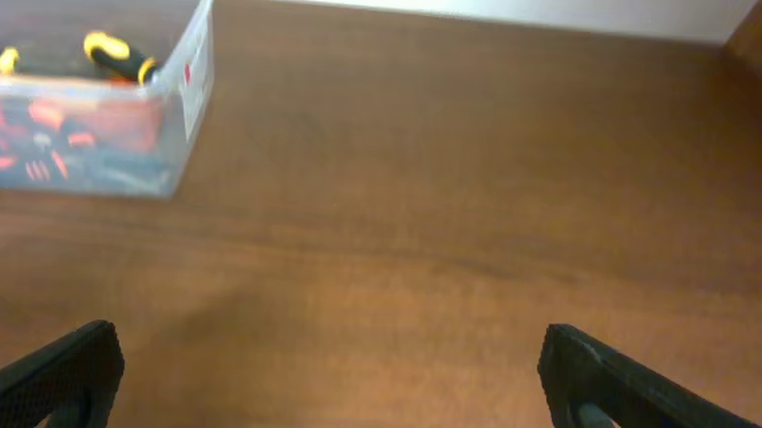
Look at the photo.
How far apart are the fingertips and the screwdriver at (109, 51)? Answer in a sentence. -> Measured from the fingertips, the screwdriver at (109, 51) is 14.8 inches away.
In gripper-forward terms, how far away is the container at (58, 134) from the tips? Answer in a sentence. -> Ignoring sideways offset, the container is ahead of the fingertips along the approach axis by 6.9 inches.
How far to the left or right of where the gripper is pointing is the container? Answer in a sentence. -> The TCP must translate sideways to align with the container, by 6.5 inches left.
